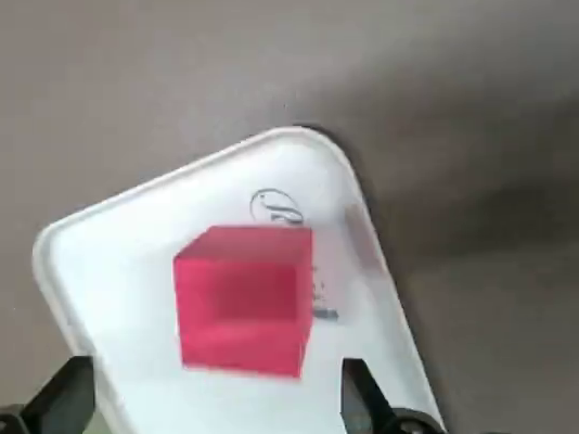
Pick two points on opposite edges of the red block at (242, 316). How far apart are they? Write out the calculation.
True size ≈ 8.0 cm
Opposite edges: (242, 227), (242, 370)
Size in pixels = 370 - 227 = 143 px
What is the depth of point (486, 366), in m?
0.240
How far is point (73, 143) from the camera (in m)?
0.273
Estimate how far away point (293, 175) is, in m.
0.238
